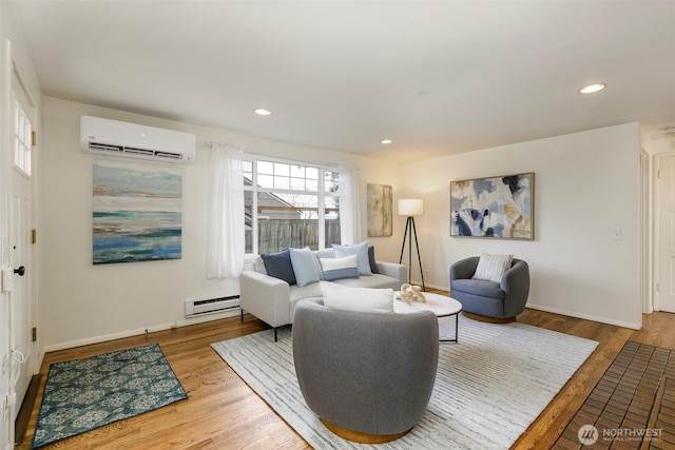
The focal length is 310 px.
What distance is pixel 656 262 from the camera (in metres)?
4.19

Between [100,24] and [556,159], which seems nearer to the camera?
[100,24]

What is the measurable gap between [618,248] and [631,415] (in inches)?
92.4

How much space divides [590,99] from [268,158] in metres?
3.57

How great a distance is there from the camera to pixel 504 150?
4.52 metres

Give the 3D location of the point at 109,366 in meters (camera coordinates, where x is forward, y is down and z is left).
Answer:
(2.61, 1.18, 1.91)

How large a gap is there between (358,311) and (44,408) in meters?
2.17

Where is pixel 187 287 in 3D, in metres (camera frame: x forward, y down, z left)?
(3.63, 0.73, 1.75)

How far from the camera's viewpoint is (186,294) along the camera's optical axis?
11.9 feet

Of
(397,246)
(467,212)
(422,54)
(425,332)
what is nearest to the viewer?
(425,332)

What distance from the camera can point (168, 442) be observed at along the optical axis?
1738 mm

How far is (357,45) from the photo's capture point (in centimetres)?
198

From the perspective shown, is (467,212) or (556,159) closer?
(556,159)

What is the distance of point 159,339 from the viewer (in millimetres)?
3199

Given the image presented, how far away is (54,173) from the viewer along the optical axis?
114 inches

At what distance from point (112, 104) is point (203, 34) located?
181 cm

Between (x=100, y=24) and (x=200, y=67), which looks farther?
(x=200, y=67)

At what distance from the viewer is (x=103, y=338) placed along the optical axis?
313 centimetres

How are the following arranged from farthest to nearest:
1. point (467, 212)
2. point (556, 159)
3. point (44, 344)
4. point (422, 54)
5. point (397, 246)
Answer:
point (397, 246), point (467, 212), point (556, 159), point (44, 344), point (422, 54)

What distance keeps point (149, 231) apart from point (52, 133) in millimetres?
1196

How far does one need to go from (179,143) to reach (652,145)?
19.5ft

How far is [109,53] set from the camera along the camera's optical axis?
2107mm

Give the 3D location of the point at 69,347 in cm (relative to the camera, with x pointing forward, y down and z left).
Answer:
(296, 116, 255)
